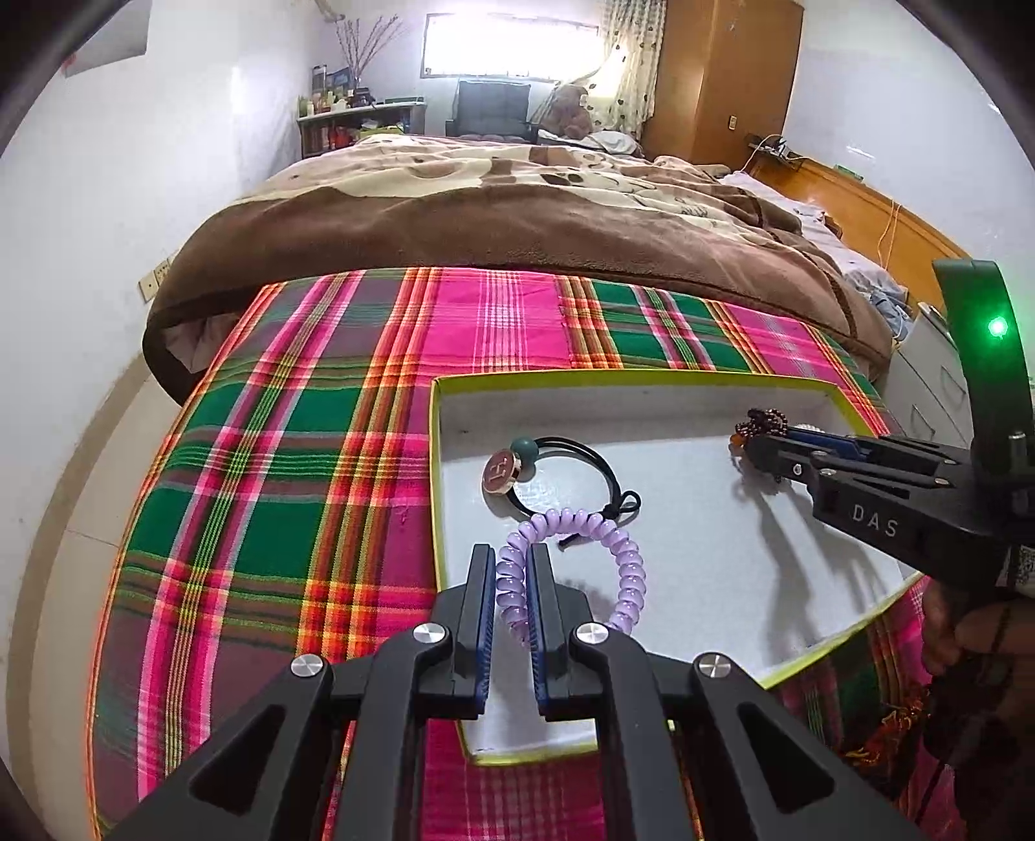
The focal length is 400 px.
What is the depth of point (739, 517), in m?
0.174
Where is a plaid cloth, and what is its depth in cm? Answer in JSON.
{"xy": [278, 535], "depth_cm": 14.7}
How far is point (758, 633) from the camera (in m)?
0.135
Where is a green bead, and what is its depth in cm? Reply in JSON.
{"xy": [522, 447], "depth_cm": 17.7}
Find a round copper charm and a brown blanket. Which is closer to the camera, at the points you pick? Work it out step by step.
Round copper charm: pixel (501, 471), depth ~ 16.8 cm
Brown blanket: pixel (379, 202), depth ~ 56.1 cm
Depths: 16.8 < 56.1
Closer to the camera: round copper charm
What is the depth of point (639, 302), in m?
0.304
